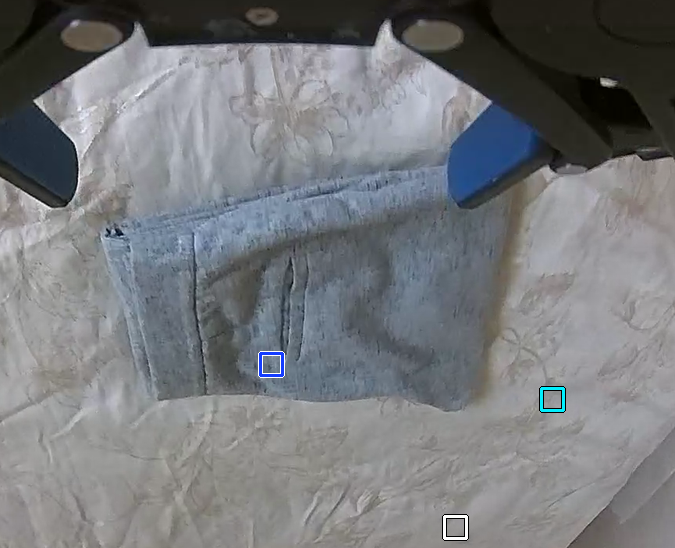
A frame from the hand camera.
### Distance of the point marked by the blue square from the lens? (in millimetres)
502 mm.

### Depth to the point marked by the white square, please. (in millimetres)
809 mm.

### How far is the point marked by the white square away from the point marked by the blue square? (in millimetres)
490 mm.

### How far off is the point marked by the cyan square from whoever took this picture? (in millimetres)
653 mm.

